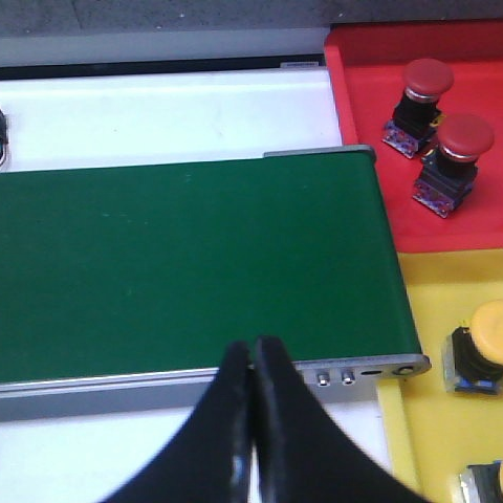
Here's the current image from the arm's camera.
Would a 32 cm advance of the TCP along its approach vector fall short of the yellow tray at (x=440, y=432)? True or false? false
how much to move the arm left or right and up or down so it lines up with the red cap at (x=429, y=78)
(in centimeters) 12.8 to the right, then 4.8 up
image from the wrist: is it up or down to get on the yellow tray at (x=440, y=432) down
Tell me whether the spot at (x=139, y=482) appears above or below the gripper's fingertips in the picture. below
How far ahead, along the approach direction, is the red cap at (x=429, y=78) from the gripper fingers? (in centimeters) 30.9
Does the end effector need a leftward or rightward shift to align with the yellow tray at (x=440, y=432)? right
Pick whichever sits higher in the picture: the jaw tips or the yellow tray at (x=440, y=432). the jaw tips
